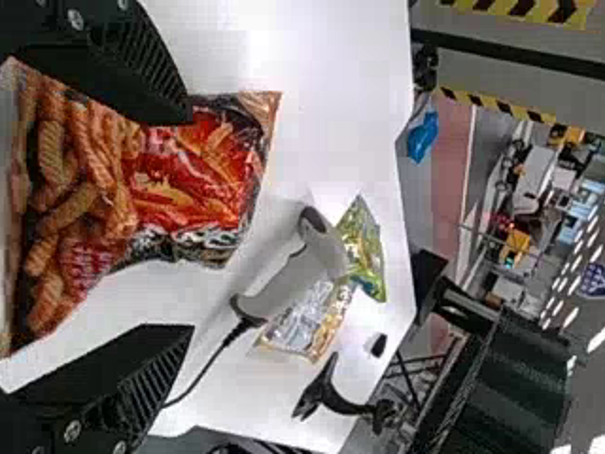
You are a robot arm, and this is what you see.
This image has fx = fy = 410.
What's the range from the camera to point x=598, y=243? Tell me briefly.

Along the camera's viewing axis, point x=598, y=243 is 915.0 cm out.

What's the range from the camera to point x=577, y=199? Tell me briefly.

Along the camera's viewing axis, point x=577, y=199 is 921.7 cm out.

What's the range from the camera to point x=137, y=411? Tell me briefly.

Along the camera's viewing axis, point x=137, y=411 is 16.0 cm out.

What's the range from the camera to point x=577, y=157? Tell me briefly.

Along the camera's viewing axis, point x=577, y=157 is 839.5 cm out.

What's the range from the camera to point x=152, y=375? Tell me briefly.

Along the camera's viewing axis, point x=152, y=375 is 17.1 cm out.

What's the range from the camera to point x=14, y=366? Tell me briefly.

Along the camera's viewing axis, point x=14, y=366 is 34.4 cm out.

